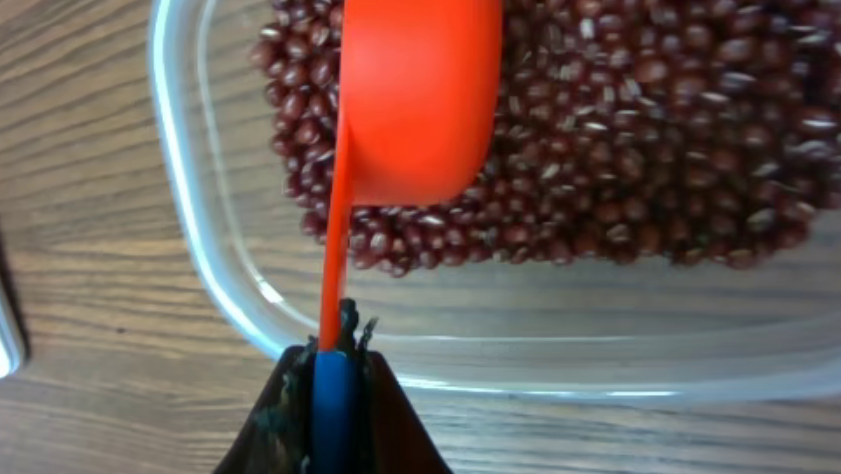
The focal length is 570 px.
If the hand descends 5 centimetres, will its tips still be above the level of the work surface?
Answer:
yes
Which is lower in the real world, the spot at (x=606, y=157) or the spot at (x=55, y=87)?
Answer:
the spot at (x=55, y=87)
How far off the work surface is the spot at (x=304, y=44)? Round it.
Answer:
about 4 centimetres
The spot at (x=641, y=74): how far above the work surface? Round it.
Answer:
about 3 centimetres
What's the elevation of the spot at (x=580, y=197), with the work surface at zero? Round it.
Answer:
about 3 centimetres
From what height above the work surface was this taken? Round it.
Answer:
about 18 centimetres
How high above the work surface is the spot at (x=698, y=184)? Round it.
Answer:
about 4 centimetres
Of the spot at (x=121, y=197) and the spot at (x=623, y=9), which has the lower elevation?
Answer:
the spot at (x=121, y=197)
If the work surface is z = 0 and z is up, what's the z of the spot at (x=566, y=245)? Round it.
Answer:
about 3 centimetres
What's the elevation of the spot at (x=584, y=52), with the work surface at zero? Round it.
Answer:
about 3 centimetres
